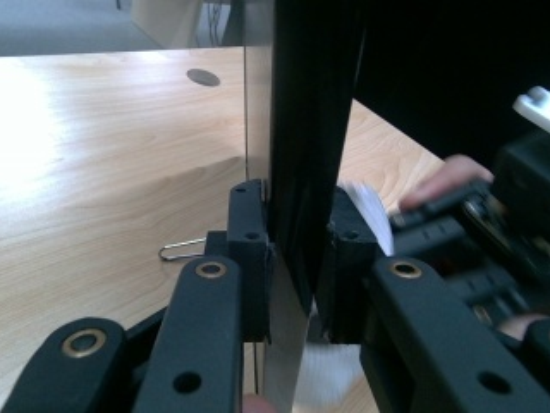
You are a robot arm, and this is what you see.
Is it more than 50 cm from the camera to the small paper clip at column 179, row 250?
No.

